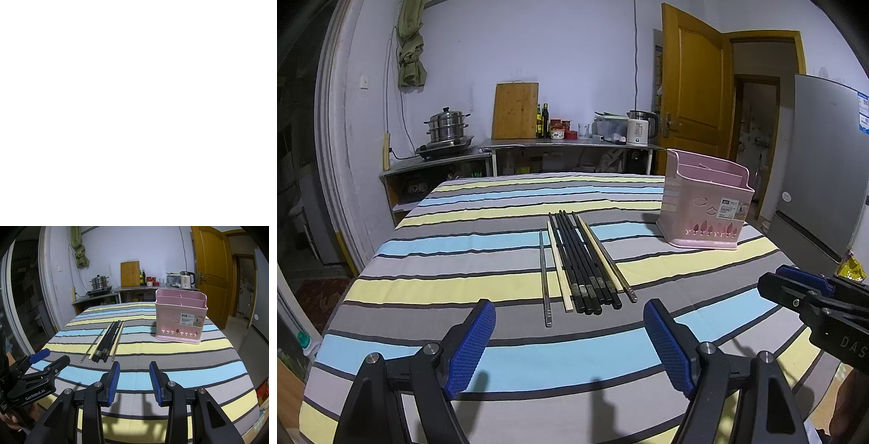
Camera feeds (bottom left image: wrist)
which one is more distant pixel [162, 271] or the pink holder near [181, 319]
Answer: pixel [162, 271]
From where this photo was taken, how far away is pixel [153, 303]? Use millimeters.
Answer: approx. 627mm
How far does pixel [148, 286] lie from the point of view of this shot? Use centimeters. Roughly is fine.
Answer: approx. 133cm
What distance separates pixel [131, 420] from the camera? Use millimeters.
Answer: approx. 129mm
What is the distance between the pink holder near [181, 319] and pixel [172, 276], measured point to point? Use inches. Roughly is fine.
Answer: approx. 55in
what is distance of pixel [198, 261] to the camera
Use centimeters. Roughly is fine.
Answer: approx. 93cm
